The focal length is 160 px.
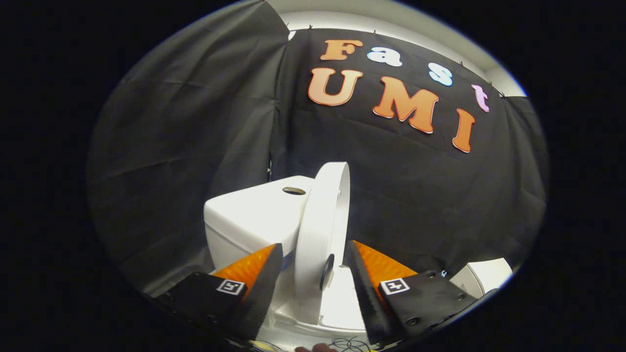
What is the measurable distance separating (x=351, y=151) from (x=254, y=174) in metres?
0.750

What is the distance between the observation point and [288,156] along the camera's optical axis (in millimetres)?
1264

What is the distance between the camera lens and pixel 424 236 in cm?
92.9

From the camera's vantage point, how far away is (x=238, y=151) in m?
0.984

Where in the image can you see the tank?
(252, 220)

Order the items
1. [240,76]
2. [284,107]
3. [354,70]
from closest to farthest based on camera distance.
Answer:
[240,76]
[354,70]
[284,107]

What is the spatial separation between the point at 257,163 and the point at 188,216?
69.7 cm

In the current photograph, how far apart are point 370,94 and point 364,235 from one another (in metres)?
1.197

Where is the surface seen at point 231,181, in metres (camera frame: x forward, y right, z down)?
(1.007, -0.612, 0.025)

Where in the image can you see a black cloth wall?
(195, 146)

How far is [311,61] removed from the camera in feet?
3.152

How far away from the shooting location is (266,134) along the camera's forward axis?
1.125 meters

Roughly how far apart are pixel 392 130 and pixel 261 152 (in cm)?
95.5

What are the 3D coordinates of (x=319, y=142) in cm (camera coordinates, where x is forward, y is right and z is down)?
(112.2, 1.6, -30.1)

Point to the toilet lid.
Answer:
(320, 230)

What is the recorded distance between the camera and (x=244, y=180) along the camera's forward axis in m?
1.094

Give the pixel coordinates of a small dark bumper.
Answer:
[326, 271]

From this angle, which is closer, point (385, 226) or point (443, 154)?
point (443, 154)

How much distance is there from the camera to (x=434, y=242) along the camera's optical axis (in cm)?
89.7

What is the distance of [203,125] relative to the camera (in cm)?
68.9

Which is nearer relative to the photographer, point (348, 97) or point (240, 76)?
point (240, 76)
